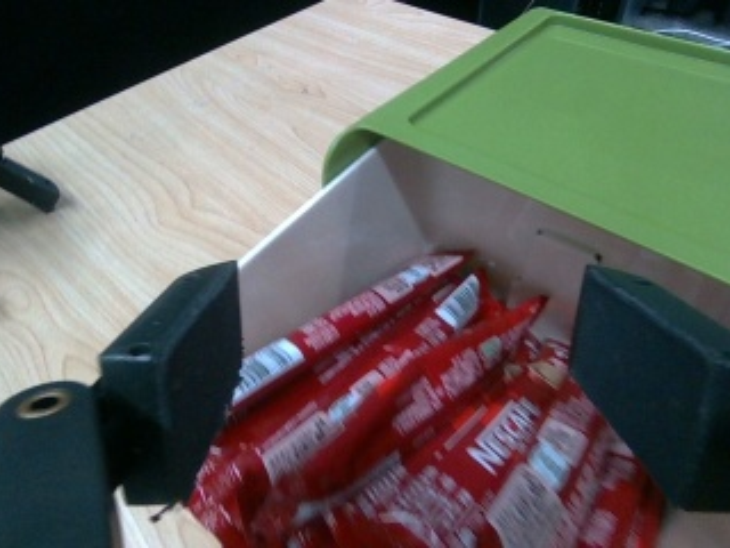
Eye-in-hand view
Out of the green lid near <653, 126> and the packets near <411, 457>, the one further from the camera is the green lid.
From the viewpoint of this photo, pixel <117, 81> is 0.712 m away.
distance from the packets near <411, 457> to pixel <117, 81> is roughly 0.762 m
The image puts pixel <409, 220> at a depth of 0.215 m.
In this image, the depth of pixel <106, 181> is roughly 0.367 m.
